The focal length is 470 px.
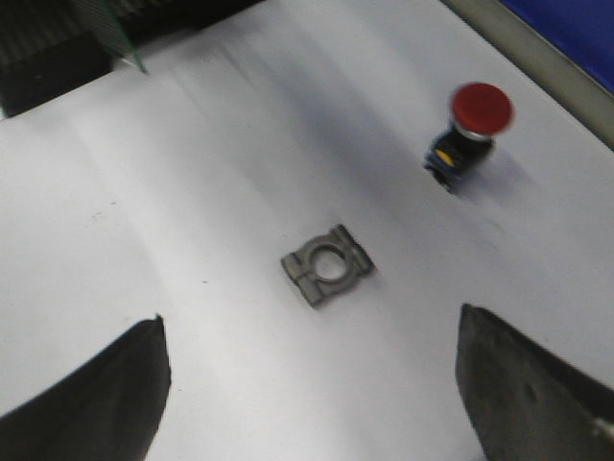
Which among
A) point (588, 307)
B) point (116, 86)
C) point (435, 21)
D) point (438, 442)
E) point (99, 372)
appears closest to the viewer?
point (99, 372)

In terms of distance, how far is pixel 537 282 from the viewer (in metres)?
0.332

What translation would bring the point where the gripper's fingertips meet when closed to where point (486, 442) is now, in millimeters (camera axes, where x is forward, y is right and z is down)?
(-15, 36, 15)

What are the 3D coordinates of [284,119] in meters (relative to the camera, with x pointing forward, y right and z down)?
(0.385, -0.016, -0.081)

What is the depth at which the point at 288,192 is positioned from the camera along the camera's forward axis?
356 mm

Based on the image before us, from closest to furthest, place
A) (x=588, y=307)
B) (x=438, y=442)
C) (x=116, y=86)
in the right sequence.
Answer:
1. (x=438, y=442)
2. (x=588, y=307)
3. (x=116, y=86)

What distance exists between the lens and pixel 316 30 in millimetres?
426

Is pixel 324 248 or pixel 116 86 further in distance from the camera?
pixel 116 86

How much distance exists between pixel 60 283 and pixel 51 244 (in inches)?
1.23

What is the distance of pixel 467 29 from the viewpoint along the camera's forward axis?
0.430 m

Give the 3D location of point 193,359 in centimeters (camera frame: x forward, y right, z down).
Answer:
(30.3, -7.1, 8.9)

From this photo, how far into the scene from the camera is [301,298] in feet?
1.058

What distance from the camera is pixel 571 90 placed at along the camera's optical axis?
1.245 feet

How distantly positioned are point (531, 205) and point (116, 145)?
1.049 ft

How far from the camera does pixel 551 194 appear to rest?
36.1cm

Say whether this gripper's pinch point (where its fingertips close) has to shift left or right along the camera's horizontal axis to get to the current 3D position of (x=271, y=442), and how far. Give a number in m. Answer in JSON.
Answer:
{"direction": "left", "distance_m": 0.022}

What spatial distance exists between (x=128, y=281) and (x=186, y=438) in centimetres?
10.8

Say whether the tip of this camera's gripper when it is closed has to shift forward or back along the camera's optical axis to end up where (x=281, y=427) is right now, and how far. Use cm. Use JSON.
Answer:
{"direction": "forward", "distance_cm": 17.2}

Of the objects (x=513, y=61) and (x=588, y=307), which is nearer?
(x=588, y=307)

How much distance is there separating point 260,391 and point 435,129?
0.241 metres

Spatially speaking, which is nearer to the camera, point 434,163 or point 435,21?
point 434,163

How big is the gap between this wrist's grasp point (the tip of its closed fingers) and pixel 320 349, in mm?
199

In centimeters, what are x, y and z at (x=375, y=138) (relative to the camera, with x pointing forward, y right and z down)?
(37.9, 5.7, -6.5)

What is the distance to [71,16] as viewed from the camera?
1.241 ft

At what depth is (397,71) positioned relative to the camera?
408mm

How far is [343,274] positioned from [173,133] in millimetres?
177

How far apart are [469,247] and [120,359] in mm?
294
